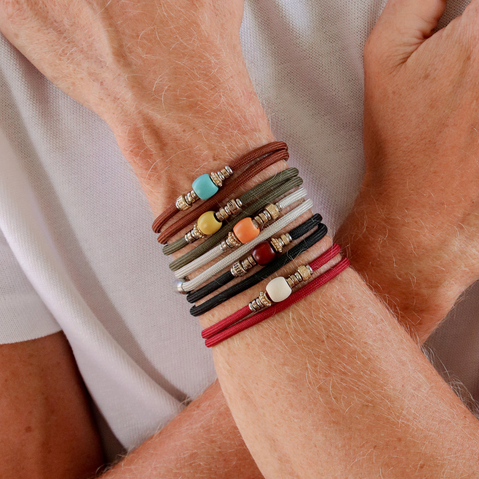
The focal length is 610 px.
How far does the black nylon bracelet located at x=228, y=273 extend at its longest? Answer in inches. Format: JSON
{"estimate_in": 2.7}
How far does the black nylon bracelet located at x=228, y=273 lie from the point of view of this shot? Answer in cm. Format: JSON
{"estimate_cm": 26.7}
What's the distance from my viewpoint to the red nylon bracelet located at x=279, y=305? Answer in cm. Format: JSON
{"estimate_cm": 26.3}
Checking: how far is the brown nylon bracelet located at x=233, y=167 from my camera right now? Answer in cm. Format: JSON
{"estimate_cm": 26.4}
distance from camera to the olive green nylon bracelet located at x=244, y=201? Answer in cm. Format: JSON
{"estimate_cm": 26.2}
